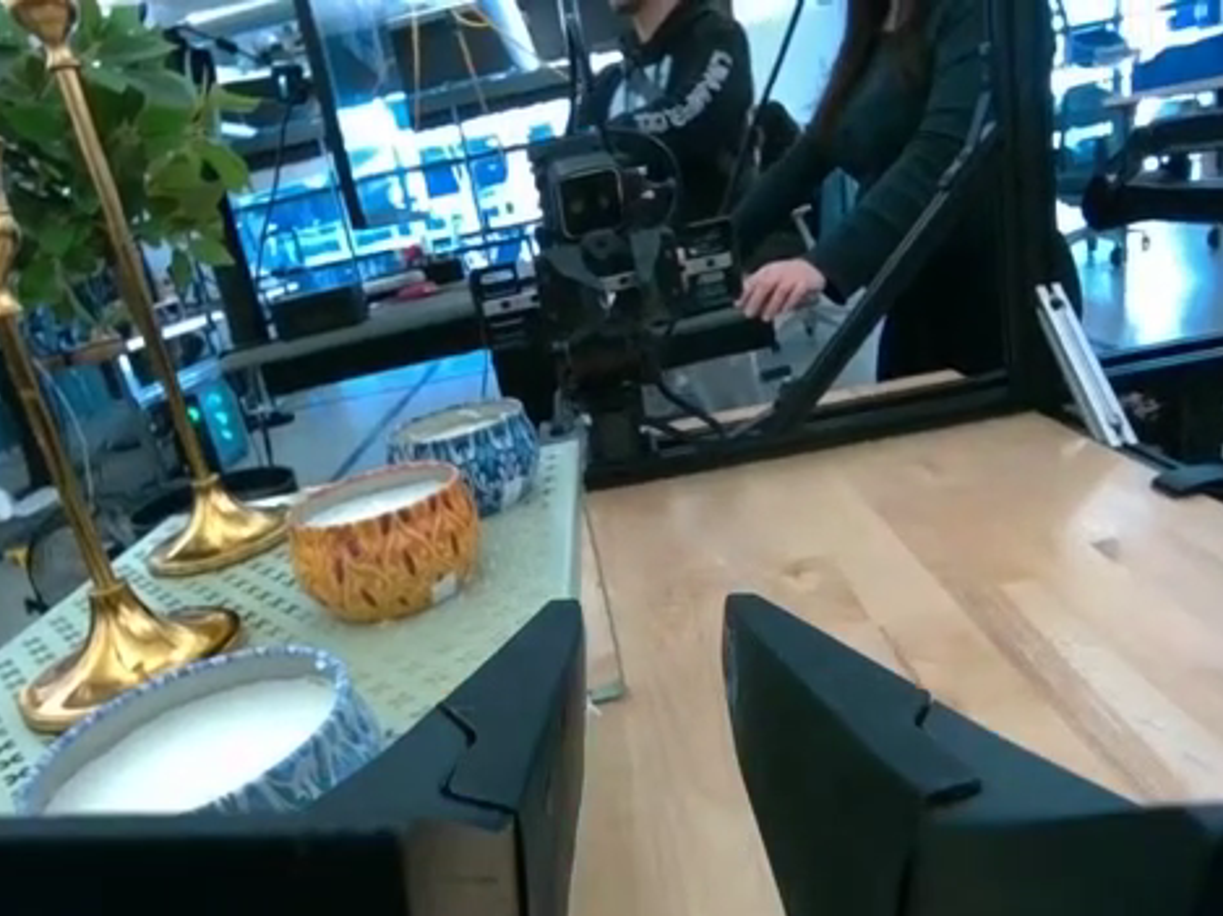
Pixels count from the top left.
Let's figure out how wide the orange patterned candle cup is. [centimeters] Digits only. 5.9
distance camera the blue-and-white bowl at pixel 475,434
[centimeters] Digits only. 32.5
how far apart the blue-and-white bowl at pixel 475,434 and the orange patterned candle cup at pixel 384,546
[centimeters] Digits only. 8.4
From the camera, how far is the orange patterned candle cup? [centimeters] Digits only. 25.3
